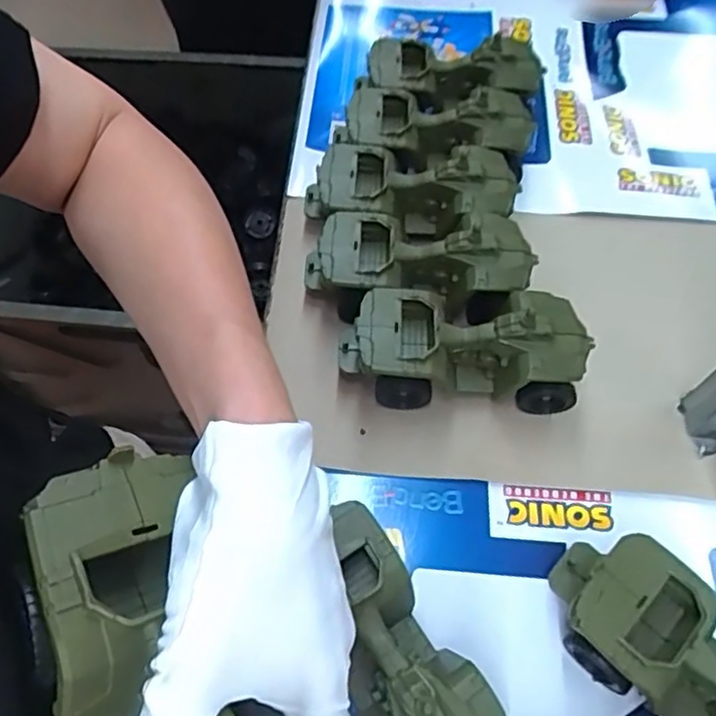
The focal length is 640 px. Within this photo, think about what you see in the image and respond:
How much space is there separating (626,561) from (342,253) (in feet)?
0.999

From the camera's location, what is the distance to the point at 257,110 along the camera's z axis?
894mm

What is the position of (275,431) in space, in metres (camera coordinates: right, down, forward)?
(-0.030, 0.026, 0.228)

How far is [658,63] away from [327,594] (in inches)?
29.25

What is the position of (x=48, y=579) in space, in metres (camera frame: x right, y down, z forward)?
(-0.106, 0.075, 0.215)

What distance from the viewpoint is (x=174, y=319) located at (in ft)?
0.856

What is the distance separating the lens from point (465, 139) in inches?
24.15

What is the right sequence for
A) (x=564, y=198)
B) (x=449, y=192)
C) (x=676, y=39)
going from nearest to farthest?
1. (x=449, y=192)
2. (x=564, y=198)
3. (x=676, y=39)

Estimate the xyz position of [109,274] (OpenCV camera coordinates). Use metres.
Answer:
(-0.123, -0.041, 0.307)

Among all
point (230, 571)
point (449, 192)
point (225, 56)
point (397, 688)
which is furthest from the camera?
point (225, 56)

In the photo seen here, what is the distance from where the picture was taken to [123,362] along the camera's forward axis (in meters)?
0.704

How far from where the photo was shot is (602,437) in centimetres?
54.1

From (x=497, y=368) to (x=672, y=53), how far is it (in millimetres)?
478

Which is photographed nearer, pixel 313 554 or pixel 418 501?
pixel 313 554

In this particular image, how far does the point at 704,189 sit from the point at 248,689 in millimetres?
646

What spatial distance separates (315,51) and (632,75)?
1.226 feet

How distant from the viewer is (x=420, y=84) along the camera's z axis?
0.629 metres

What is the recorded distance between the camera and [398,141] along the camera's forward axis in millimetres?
596

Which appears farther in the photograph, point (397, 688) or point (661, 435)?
point (661, 435)

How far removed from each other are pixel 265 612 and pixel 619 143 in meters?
0.637

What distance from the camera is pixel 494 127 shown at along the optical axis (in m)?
0.604

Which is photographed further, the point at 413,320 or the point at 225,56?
the point at 225,56

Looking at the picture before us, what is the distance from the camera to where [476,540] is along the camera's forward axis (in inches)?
19.32
